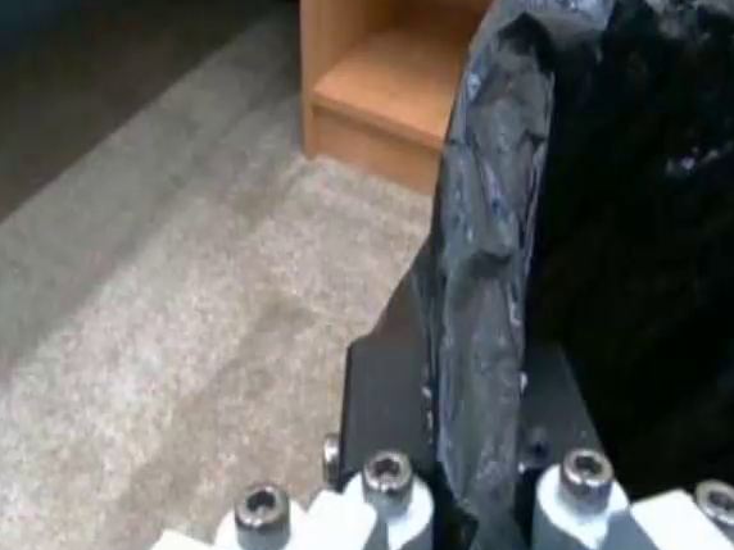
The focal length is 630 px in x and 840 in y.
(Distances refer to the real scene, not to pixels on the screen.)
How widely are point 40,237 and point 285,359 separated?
0.971 feet

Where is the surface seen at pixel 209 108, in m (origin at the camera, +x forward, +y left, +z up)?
(0.847, 0.207, 0.164)

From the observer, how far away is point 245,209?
2.327ft

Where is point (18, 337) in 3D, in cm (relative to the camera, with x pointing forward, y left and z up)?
(57.1, 31.3, -4.3)

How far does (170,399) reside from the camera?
0.531 meters

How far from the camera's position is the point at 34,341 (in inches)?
22.42

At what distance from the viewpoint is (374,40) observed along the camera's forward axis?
83.4 centimetres

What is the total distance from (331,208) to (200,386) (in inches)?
9.47

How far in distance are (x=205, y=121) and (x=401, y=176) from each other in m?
0.268

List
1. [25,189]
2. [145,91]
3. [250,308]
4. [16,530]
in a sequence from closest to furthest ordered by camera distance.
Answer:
[16,530] < [250,308] < [25,189] < [145,91]

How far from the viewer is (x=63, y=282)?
0.622 metres

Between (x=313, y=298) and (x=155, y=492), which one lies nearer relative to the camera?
(x=155, y=492)

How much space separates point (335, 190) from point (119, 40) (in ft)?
1.471

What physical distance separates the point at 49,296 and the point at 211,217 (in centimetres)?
17.3

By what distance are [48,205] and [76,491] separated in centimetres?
32.0

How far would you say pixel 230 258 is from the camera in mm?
656

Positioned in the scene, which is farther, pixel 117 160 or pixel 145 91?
pixel 145 91

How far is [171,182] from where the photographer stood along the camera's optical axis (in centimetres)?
73.6

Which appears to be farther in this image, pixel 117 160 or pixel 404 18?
pixel 404 18

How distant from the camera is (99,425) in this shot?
0.512m

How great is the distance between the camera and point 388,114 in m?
0.716

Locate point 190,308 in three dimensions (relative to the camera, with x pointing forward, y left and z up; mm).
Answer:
(605, 168, -25)

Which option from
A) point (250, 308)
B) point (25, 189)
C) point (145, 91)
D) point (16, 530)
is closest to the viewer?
point (16, 530)
